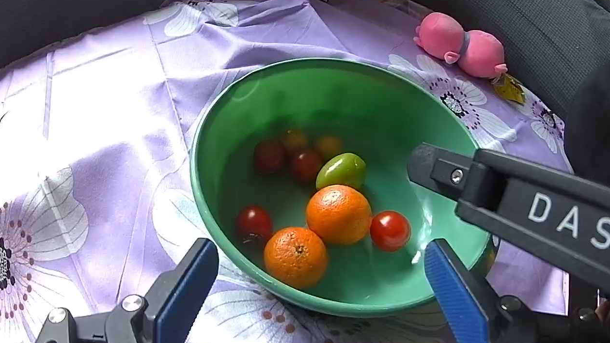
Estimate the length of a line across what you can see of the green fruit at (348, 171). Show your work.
Physical size ~ 3.6 cm
Edges: (319, 171), (365, 171)
Size in pixels = 365 - 319 = 46 px
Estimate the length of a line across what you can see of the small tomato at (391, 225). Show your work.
Physical size ~ 3.0 cm
Edges: (385, 250), (395, 211)
Size in pixels = sqrt((395 - 385)**2 + (250 - 211)**2) = 40 px
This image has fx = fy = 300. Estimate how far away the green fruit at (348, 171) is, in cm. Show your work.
Distance = focal length * physical size / size in pixels = 300 * 3.6 / 46 = 23.5 cm
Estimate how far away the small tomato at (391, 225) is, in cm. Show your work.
Distance = focal length * physical size / size in pixels = 300 * 3.0 / 40 = 22.5 cm
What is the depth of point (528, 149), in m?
0.39
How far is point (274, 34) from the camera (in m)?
0.39
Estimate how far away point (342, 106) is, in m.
0.27
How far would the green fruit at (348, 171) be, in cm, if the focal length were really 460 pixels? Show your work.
Distance = focal length * physical size / size in pixels = 460 * 3.6 / 46 = 36.0 cm
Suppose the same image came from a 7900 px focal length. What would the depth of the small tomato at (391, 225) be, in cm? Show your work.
Distance = focal length * physical size / size in pixels = 7900 * 3.0 / 40 = 592.5 cm
